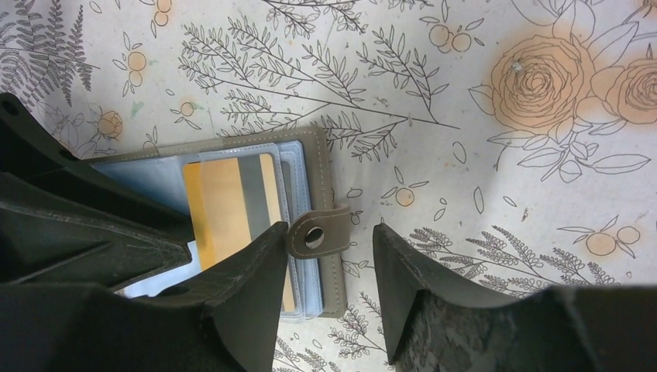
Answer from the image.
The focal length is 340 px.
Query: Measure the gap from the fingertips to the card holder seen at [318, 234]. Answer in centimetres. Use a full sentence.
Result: From the end effector fingertips to the card holder seen at [318, 234] it is 0.6 centimetres.
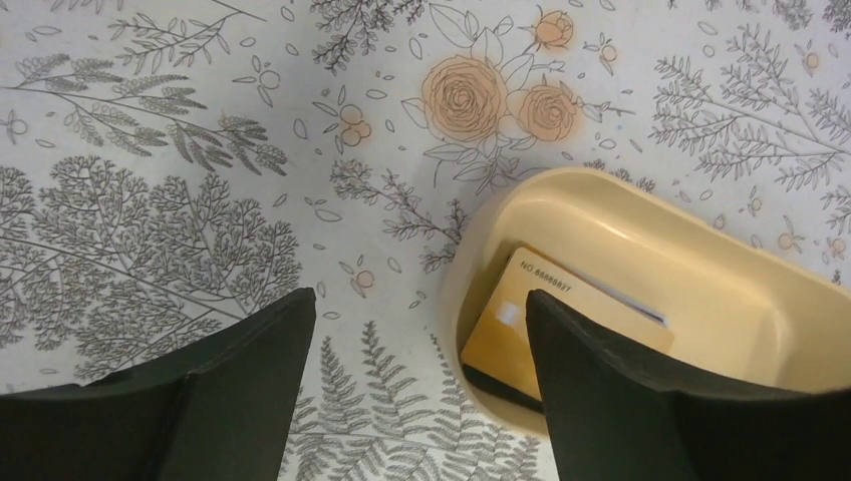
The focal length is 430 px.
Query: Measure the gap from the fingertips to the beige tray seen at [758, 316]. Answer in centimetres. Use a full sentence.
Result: From the end effector fingertips to the beige tray seen at [758, 316] it is 18.1 centimetres.
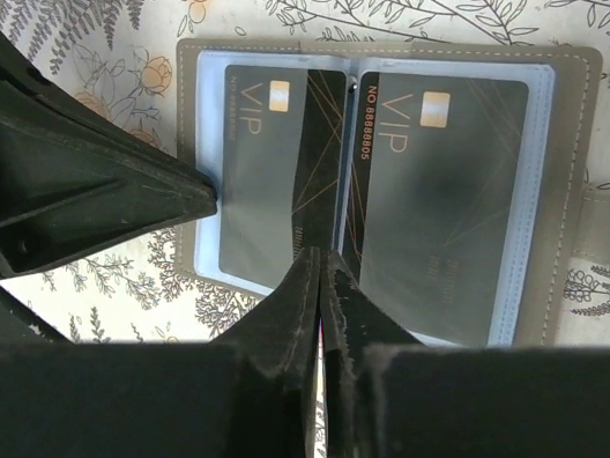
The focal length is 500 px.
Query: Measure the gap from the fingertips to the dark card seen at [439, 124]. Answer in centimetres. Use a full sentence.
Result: From the end effector fingertips to the dark card seen at [439, 124] it is 5.8 centimetres.
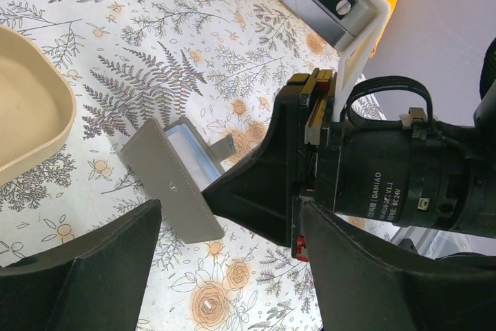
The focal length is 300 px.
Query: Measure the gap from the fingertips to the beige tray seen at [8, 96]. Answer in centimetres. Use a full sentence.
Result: From the end effector fingertips to the beige tray seen at [8, 96] it is 21.6 centimetres.
